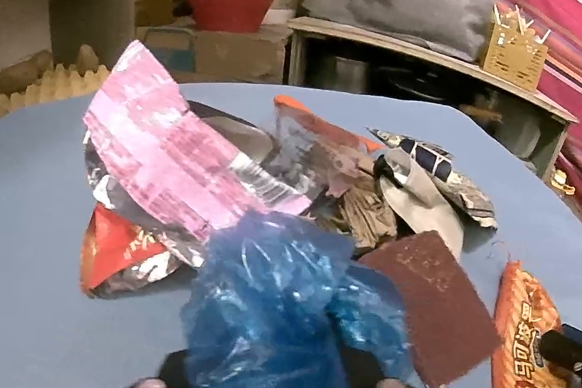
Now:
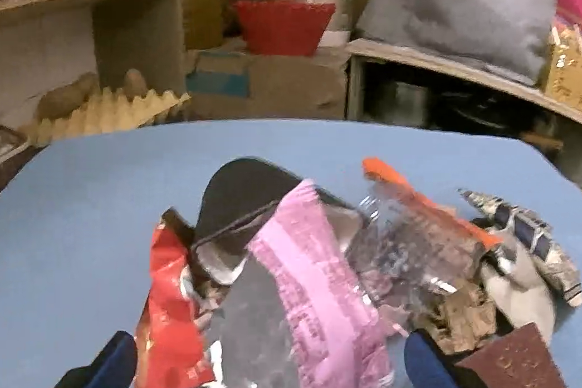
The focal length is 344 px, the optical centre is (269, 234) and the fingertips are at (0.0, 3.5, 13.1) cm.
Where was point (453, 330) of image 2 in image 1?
[353, 229]
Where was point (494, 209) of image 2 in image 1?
[398, 141]
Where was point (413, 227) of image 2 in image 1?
[318, 150]
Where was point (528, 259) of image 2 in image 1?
[427, 178]
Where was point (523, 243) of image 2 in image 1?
[424, 167]
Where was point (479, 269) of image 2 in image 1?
[378, 183]
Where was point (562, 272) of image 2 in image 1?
[463, 191]
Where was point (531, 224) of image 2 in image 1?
[433, 152]
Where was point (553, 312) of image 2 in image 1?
[461, 230]
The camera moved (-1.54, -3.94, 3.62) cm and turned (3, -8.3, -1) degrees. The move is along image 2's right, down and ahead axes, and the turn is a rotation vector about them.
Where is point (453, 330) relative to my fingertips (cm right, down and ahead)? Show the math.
Same point in image 1: (353, 229)
Lens distortion: too large to triangulate
Depth ≈ 14.7 cm
Right of the camera ≈ 9.0 cm
Down from the camera ≈ 4.7 cm
From the fingertips = (right, down, depth) − fingertips = (9.0, 4.7, 14.7) − (0.0, 3.5, 13.1) = (9.0, 1.2, 1.6) cm
Between the fingers? no
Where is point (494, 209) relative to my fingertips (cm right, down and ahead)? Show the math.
Same point in image 1: (398, 141)
Lens distortion: too large to triangulate
Depth ≈ 19.3 cm
Right of the camera ≈ 15.0 cm
Down from the camera ≈ -1.7 cm
From the fingertips = (right, down, depth) − fingertips = (15.0, -1.7, 19.3) − (0.0, 3.5, 13.1) = (15.0, -5.2, 6.2) cm
Between the fingers? no
